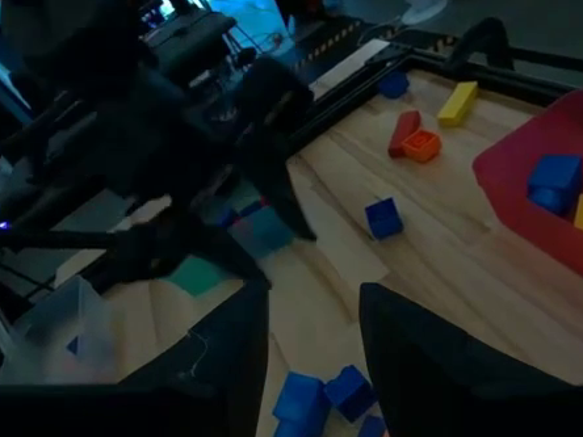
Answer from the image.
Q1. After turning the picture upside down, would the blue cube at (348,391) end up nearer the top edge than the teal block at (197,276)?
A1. yes

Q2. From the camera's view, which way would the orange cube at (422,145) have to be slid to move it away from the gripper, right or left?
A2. right

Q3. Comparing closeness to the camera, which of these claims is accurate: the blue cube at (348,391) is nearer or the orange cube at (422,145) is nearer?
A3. the blue cube is nearer

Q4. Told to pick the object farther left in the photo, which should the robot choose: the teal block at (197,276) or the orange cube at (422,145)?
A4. the teal block

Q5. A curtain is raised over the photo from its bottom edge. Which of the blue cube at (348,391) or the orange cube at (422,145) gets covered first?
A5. the blue cube

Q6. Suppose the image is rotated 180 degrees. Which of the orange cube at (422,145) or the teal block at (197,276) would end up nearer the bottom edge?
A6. the orange cube

